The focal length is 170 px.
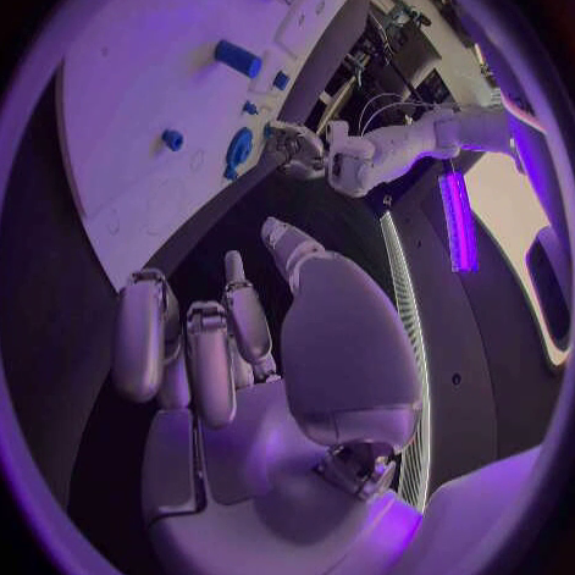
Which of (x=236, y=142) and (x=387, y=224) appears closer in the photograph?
(x=236, y=142)

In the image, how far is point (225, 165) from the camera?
0.25m

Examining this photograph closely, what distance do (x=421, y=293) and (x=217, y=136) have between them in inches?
78.97

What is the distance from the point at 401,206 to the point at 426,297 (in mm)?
1403

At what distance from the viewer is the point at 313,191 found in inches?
58.67

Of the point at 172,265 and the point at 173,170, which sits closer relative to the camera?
the point at 173,170

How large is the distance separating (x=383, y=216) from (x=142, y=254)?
2.96 meters

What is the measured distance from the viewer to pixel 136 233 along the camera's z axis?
0.13 metres

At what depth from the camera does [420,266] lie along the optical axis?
1567 millimetres

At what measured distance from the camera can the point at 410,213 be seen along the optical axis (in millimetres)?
1944

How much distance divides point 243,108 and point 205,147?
0.08m

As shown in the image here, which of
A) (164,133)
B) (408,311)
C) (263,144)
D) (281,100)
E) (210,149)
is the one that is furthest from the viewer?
(408,311)

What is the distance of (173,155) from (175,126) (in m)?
0.03

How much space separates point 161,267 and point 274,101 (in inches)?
12.79

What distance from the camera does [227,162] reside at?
0.783 ft

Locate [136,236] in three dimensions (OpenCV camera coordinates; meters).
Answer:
(-0.163, -0.044, 0.130)

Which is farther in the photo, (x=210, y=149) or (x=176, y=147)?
(x=210, y=149)

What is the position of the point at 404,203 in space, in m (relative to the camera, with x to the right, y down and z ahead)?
(1.854, -1.052, 2.114)

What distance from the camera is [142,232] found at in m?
0.14

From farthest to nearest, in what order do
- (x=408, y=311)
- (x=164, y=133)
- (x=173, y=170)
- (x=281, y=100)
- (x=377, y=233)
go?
1. (x=377, y=233)
2. (x=408, y=311)
3. (x=281, y=100)
4. (x=173, y=170)
5. (x=164, y=133)

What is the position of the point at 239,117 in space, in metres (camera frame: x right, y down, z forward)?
(-0.068, -0.200, 0.188)

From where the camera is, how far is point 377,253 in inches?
74.18

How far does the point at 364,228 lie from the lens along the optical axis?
1892mm
